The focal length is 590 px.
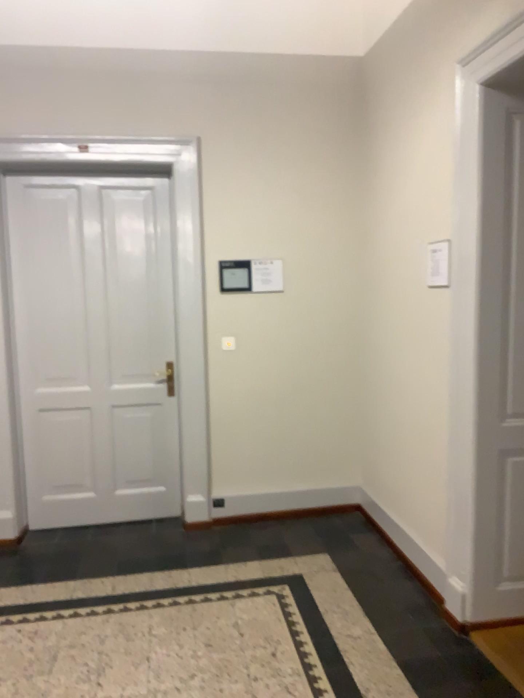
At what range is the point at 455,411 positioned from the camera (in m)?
2.68

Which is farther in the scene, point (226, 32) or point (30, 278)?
point (30, 278)

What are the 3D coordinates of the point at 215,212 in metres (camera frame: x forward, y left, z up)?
(3.72, 0.29, 0.82)

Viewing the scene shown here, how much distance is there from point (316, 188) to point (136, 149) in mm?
1159

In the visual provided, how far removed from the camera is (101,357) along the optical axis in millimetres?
3863

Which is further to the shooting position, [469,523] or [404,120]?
[404,120]

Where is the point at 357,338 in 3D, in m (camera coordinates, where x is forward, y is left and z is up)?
(3.95, -0.65, 0.02)

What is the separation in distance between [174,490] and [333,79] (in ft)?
9.52

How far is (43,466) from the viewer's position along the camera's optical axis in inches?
151

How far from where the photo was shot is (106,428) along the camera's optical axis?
154 inches

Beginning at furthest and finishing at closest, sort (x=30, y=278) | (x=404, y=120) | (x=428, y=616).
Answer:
(x=30, y=278) → (x=404, y=120) → (x=428, y=616)

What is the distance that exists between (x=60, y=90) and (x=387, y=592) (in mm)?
3373

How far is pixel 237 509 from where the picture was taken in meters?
3.86

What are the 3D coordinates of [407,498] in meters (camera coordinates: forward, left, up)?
(3.30, -0.82, -0.89)

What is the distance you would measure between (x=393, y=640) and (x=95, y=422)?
2.28 m

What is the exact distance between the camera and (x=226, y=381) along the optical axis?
12.6 ft

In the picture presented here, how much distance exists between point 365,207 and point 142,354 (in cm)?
177

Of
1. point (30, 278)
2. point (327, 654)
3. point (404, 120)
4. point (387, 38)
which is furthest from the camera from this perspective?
point (30, 278)

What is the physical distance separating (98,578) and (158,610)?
48cm

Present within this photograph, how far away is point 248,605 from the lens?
2850 mm

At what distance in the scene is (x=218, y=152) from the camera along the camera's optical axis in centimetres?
369

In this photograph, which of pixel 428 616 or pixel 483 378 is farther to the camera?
pixel 428 616

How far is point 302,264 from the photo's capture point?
3.85m
